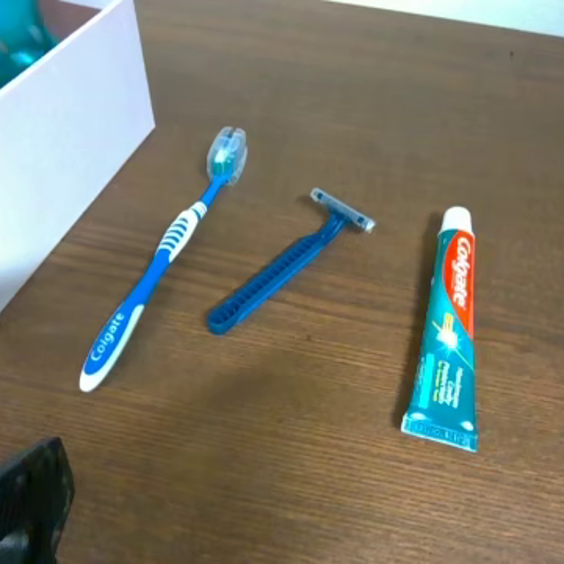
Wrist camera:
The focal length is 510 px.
Suppose someone rolled the toothpaste tube at (439, 420) directly at the blue toothbrush at (227, 155). Would it head toward the left or right of the photo?
Left
To separate the blue toothbrush at (227, 155) from the toothpaste tube at (439, 420) by inserting the gripper between them, on which side of the blue toothbrush at (227, 155) does it enter in the image, right or left?
Right
